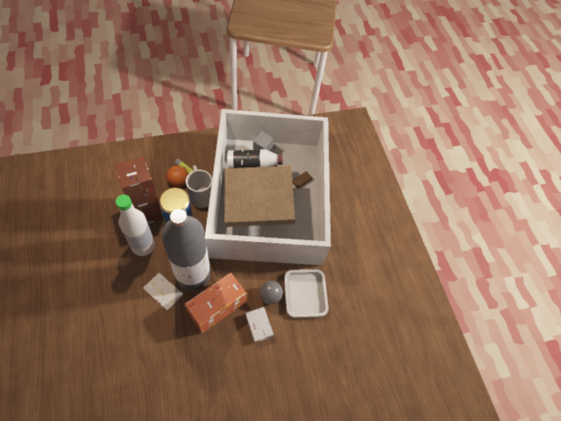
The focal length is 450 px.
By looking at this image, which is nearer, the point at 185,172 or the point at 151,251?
the point at 151,251

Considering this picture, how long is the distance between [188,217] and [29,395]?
21.00 inches

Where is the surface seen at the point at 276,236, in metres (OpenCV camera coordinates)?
(-0.011, 0.070, 1.200)

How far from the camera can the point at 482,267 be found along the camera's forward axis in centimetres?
189.3

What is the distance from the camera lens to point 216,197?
1153 mm

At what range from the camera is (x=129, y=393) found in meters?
0.99

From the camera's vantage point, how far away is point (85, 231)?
116.6cm

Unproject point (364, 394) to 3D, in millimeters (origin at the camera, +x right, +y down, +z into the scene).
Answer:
(193, 423, 1027)

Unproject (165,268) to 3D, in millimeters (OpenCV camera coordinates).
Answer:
(-293, 148, 1134)

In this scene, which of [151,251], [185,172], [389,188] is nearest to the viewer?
[151,251]

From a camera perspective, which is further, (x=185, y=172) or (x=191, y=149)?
(x=191, y=149)

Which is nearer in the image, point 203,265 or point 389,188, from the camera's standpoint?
point 203,265

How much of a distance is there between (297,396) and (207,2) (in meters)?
2.30

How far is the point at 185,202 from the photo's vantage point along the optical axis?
3.630ft

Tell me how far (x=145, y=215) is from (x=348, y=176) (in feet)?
1.91

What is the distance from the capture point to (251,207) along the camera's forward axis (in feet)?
3.70

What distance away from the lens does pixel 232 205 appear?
112.9 cm

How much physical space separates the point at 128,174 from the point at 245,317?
1.443 ft

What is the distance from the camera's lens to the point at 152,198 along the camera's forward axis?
1.10 meters

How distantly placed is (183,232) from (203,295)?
21.9 centimetres

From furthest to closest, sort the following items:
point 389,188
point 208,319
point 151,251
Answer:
point 389,188, point 151,251, point 208,319

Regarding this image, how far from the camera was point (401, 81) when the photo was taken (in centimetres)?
238.9

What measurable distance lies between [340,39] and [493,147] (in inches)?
39.90
